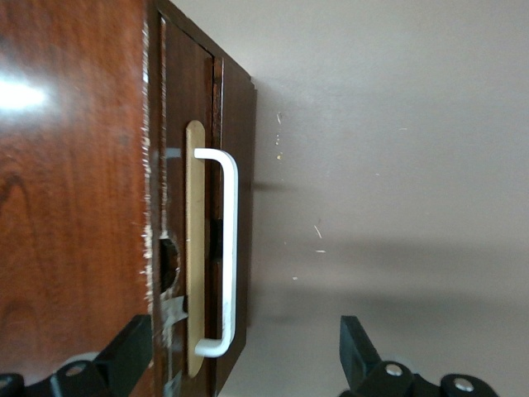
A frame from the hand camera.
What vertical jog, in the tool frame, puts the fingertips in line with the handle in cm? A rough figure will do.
6 cm down.

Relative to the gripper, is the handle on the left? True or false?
True.

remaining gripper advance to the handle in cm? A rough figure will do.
Something like 8 cm.

